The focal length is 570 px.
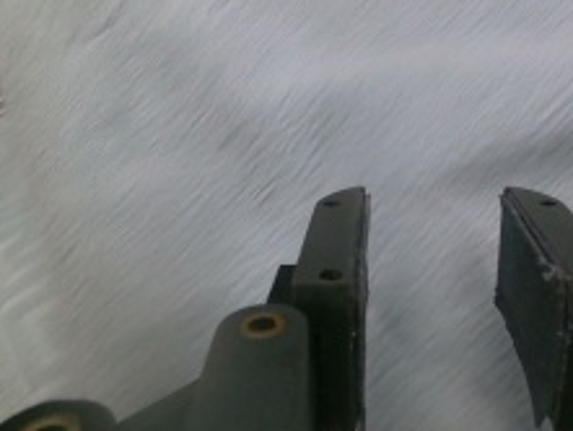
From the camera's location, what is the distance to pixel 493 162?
163 millimetres

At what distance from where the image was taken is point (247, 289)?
0.567 ft

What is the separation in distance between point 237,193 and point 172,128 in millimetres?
43

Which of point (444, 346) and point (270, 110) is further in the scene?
point (270, 110)

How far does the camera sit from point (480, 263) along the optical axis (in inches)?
5.89

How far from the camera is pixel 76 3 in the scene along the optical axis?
0.906 ft

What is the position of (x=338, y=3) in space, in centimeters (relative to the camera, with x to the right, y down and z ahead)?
(2.1, -8.3, 21.8)

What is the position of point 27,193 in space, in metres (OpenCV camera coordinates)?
(-0.093, -0.008, 0.226)

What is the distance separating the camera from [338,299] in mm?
73

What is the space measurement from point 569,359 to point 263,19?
0.626 ft

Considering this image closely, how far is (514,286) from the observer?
0.092 m

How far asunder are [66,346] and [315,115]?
4.19 inches

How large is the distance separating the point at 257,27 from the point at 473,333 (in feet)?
0.486

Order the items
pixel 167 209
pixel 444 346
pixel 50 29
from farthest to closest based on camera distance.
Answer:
1. pixel 50 29
2. pixel 167 209
3. pixel 444 346

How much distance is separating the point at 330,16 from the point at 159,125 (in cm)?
7.7

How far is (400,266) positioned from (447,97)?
61 mm

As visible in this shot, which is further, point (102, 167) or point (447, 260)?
point (102, 167)

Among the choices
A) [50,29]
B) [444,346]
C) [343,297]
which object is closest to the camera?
[343,297]

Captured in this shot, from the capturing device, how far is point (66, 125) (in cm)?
23.7

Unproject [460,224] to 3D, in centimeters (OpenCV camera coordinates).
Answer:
(5.0, 0.3, 15.8)

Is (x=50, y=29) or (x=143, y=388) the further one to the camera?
(x=50, y=29)

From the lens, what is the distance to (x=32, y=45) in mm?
272

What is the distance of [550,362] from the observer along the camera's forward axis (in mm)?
74
